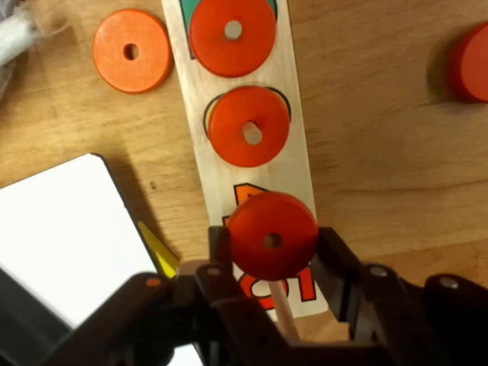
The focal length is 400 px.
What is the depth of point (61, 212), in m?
0.19
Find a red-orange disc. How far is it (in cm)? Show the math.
Pixel: (272, 223)
Edge pixels: (229, 242), (318, 229)
Size in the image = sqrt((318 - 229)^2 + (242 - 229)^2) = 90 px
Actual size: about 3.4 cm
Depth = focal length * actual size / size in the image = 400 * 3.4 / 90 = 15.1 cm
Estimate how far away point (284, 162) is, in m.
0.20
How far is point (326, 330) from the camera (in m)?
0.23
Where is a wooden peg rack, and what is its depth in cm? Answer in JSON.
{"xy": [279, 178], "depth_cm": 20.4}
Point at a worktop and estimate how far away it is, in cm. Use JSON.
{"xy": [396, 164], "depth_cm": 20.7}
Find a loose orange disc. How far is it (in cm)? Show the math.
Pixel: (115, 53)
Edge pixels: (93, 59), (169, 43)
Size in the image = sqrt((169 - 93)^2 + (59 - 43)^2) = 78 px
Actual size: about 3.6 cm
Depth = focal length * actual size / size in the image = 400 * 3.6 / 78 = 18.5 cm
